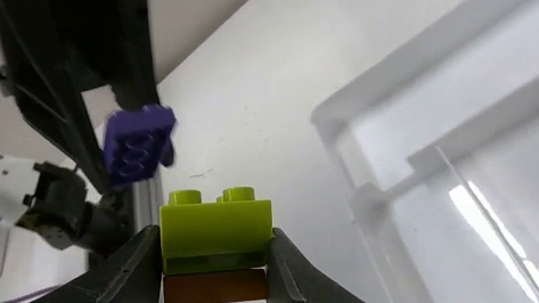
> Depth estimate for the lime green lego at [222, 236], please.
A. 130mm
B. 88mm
A. 130mm
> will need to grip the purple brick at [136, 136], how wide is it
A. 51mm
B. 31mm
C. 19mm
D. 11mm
B. 31mm
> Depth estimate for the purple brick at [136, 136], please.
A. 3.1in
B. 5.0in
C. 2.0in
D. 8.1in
D. 8.1in
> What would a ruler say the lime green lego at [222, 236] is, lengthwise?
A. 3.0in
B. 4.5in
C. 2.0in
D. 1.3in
D. 1.3in
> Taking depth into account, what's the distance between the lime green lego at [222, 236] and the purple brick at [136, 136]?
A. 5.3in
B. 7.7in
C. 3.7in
C. 3.7in
